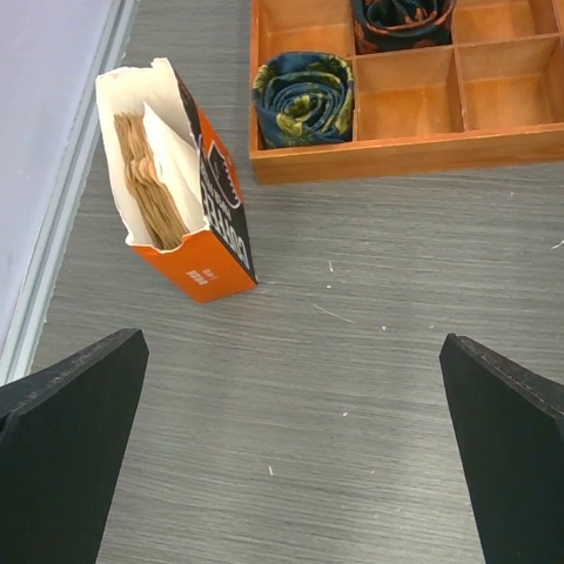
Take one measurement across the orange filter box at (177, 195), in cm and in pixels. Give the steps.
True size ≈ 17.5 cm
Edge pixels: (143, 69), (206, 301)
Size in pixels = sqrt((206 - 143)^2 + (301 - 69)^2) = 240 px
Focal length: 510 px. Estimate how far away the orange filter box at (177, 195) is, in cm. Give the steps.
Depth = focal length * true size / size in pixels = 510 * 17.5 / 240 = 37.2 cm
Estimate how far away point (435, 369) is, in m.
0.384
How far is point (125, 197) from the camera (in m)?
0.327
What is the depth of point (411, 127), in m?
0.446
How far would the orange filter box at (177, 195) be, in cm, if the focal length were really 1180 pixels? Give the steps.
Depth = focal length * true size / size in pixels = 1180 * 17.5 / 240 = 86.0 cm
